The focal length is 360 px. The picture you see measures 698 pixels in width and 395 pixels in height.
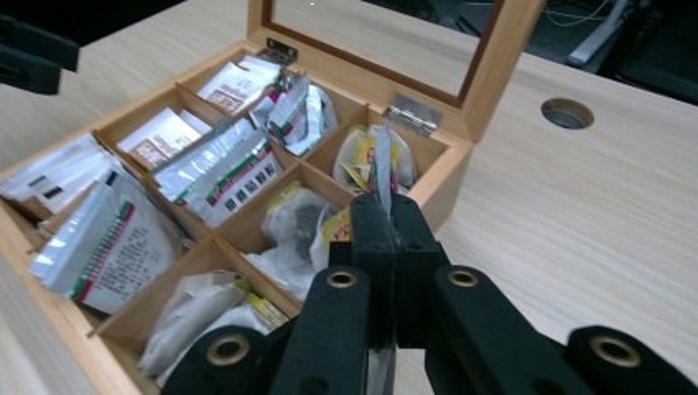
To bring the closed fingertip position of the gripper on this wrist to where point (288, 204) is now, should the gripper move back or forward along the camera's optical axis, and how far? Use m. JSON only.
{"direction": "forward", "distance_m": 0.113}

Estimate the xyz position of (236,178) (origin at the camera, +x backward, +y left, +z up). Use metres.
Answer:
(-0.221, 0.069, 0.011)

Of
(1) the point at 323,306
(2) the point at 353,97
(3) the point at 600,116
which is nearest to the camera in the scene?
(1) the point at 323,306

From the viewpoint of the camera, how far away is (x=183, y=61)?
0.442 m

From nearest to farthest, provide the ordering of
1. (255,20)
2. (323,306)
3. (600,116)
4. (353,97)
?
1. (323,306)
2. (353,97)
3. (255,20)
4. (600,116)

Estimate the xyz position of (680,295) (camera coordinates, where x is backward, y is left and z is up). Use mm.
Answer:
(-241, -225, -67)

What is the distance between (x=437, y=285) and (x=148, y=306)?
16.7cm

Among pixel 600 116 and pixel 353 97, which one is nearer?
pixel 353 97

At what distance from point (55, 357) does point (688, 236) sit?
1.493 ft

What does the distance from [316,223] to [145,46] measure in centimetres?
41.0

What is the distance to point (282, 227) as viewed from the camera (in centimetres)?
22.4

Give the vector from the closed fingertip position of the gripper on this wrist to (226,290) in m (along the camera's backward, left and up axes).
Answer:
(-0.078, 0.074, -0.043)

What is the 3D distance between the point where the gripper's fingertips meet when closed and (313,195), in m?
0.119

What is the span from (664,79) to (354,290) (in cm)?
96.6

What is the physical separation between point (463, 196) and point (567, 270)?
0.302 feet

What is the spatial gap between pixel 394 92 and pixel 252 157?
0.109 metres

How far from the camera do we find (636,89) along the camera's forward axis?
380mm

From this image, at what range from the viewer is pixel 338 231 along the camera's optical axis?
0.196 m

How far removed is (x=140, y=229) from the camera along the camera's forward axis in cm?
20.7

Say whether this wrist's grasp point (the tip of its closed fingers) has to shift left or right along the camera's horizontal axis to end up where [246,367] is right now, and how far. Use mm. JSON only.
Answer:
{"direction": "left", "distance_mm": 23}

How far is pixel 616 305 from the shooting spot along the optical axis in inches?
9.38

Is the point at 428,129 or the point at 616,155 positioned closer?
the point at 428,129

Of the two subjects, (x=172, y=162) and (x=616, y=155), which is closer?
(x=172, y=162)

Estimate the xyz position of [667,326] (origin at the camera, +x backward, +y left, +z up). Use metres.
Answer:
(-0.228, -0.205, -0.083)

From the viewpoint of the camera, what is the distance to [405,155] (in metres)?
0.250

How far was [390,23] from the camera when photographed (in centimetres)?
48.2

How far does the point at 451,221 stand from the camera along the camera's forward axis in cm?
28.4
